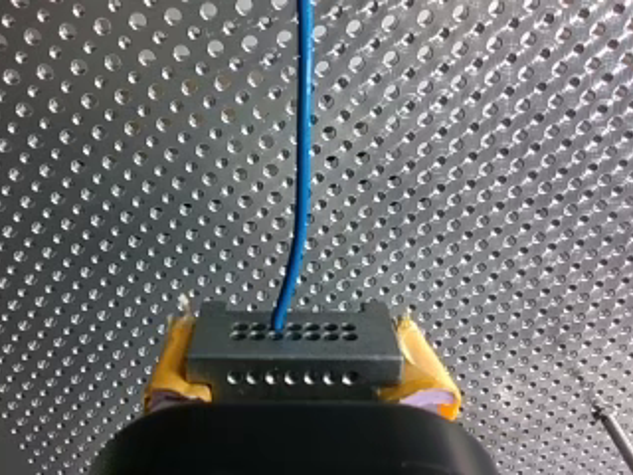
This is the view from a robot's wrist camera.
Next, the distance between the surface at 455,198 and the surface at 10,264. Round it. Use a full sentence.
A string stretched from the surface at 455,198 to the surface at 10,264 would measure 31 centimeters.

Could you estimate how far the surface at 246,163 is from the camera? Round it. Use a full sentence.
The surface at 246,163 sits 38 centimeters from the camera.

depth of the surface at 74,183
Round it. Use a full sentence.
In this image, the depth of the surface at 74,183 is roughly 38 centimeters.

